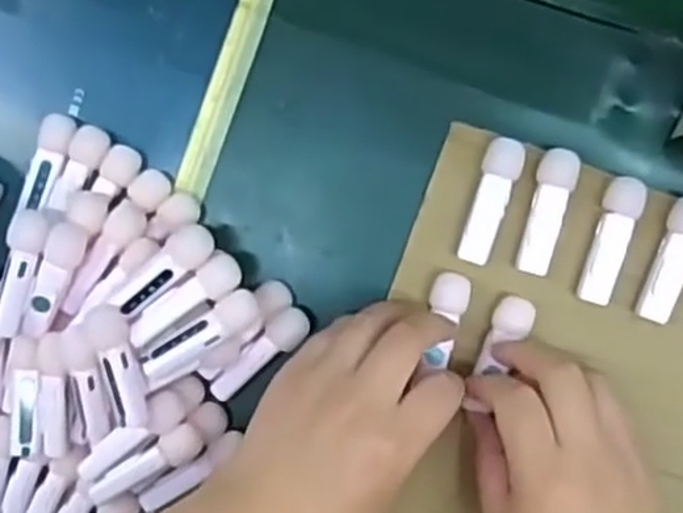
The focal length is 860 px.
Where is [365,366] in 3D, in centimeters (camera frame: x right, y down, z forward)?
(1.1, 5.0, 39.4)

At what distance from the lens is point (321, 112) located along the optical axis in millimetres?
469

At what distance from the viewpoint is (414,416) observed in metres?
0.385

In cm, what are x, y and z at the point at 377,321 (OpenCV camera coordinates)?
(1.7, 3.1, 41.0)

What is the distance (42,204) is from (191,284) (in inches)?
3.79

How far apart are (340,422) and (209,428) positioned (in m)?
0.099

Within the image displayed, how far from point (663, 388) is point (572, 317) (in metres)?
0.059

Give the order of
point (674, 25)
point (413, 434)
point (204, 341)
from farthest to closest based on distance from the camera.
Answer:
point (674, 25) → point (204, 341) → point (413, 434)

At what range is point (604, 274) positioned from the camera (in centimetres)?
44.0

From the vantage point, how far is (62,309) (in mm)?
434

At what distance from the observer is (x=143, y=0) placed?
1.489 ft

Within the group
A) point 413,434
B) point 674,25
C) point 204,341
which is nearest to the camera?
point 413,434

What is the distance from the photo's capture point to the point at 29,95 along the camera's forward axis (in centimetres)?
46.2

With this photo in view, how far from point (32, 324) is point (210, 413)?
10.3 cm

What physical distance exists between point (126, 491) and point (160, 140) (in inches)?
7.35

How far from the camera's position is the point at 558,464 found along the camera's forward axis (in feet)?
1.259

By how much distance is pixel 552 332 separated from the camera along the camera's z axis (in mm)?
452

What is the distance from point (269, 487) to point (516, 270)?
0.172m

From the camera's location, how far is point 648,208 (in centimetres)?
44.7

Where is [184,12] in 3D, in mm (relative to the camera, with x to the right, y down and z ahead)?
(-83, -129, 452)

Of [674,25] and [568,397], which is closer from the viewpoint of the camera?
[568,397]

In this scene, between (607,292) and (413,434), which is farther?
(607,292)
